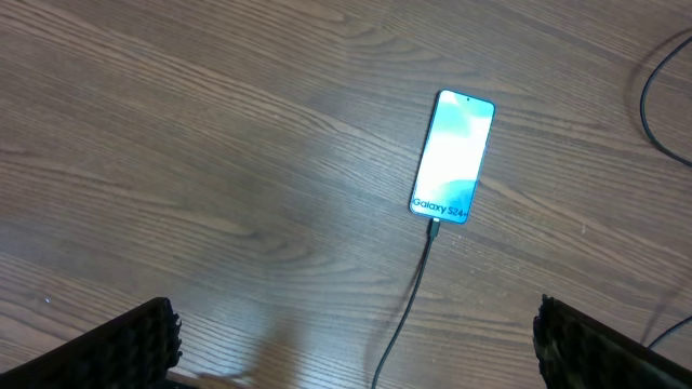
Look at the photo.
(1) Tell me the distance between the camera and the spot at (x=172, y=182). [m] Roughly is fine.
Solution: 0.41
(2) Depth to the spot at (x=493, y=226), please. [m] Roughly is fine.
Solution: 0.45
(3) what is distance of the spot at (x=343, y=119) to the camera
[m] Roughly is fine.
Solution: 0.43
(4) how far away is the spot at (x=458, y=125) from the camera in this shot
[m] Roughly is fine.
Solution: 0.43
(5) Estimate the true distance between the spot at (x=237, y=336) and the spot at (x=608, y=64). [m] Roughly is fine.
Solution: 0.59
